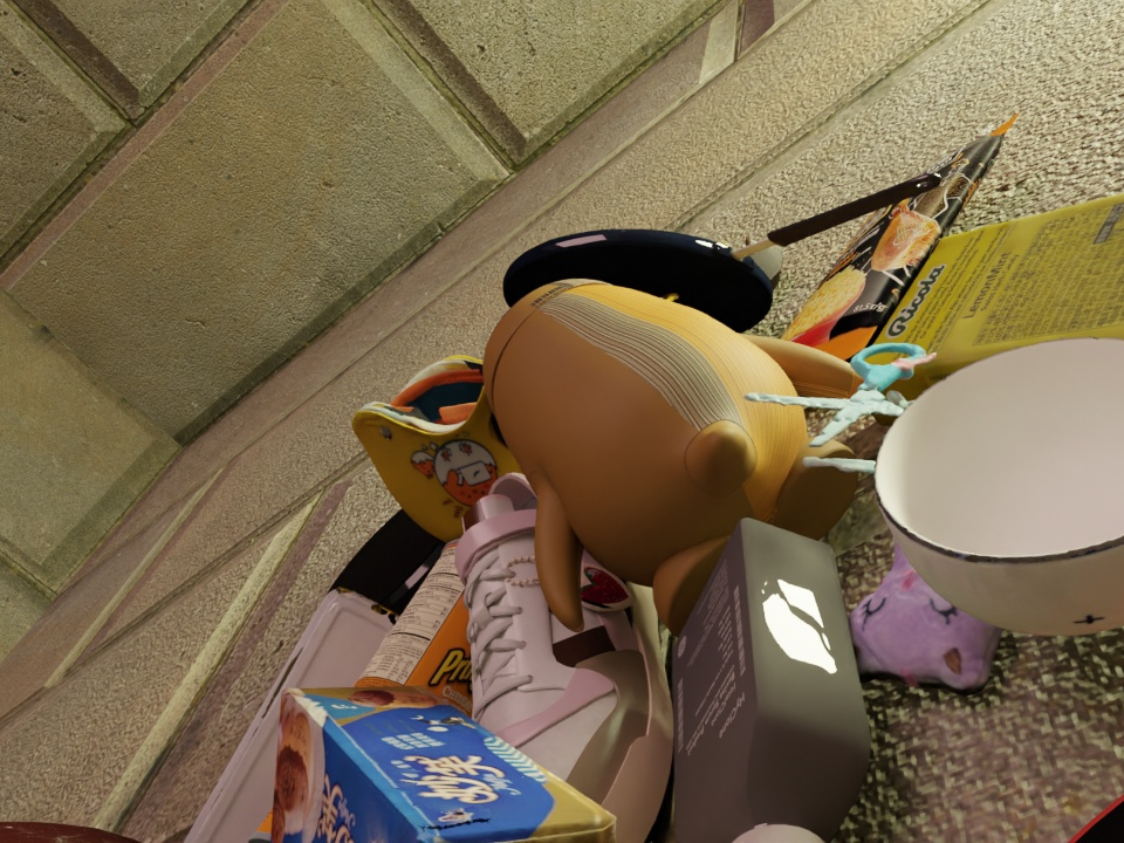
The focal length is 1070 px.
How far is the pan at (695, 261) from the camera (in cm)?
73.9
